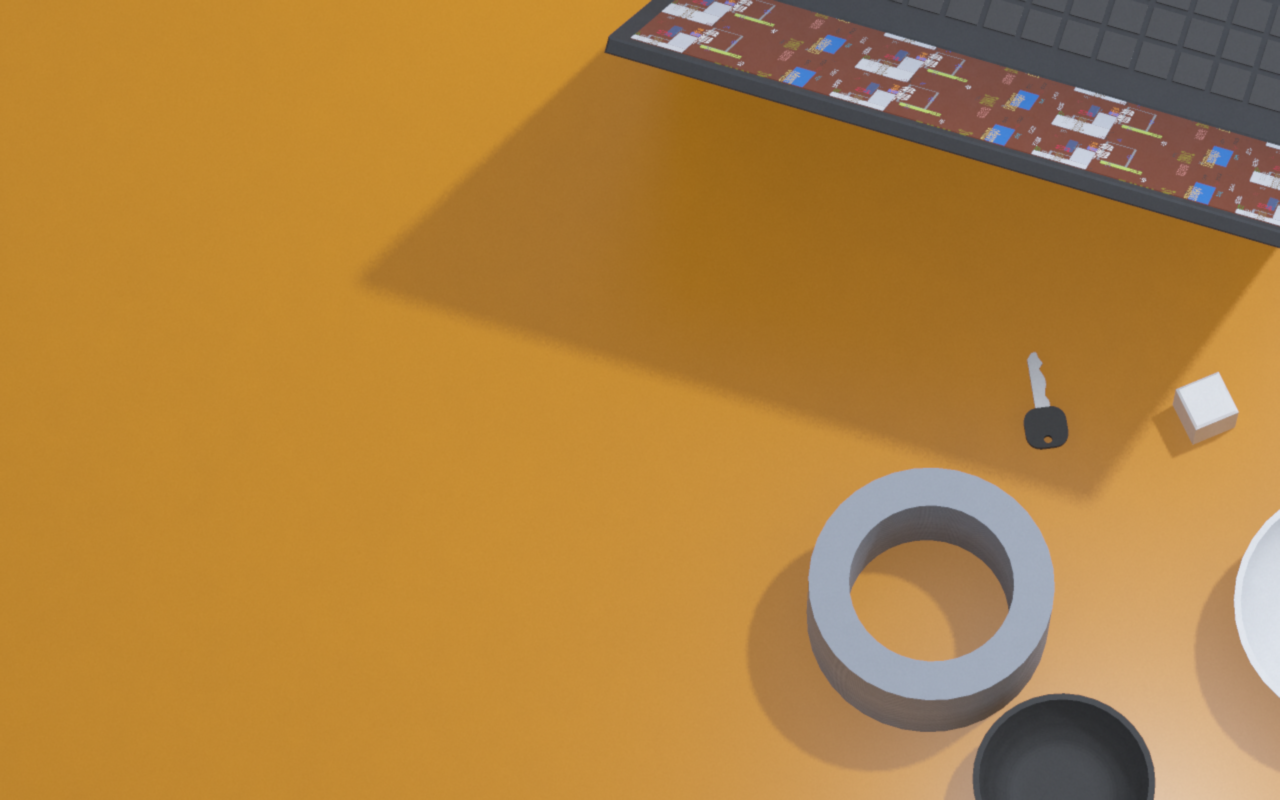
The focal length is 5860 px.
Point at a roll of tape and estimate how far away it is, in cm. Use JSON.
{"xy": [960, 524], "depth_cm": 272.3}
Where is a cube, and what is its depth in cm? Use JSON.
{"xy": [1205, 408], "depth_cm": 275.1}
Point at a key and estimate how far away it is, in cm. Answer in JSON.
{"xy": [1043, 413], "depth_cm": 277.2}
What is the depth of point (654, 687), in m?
2.727
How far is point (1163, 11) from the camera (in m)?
2.835
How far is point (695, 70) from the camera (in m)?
2.649
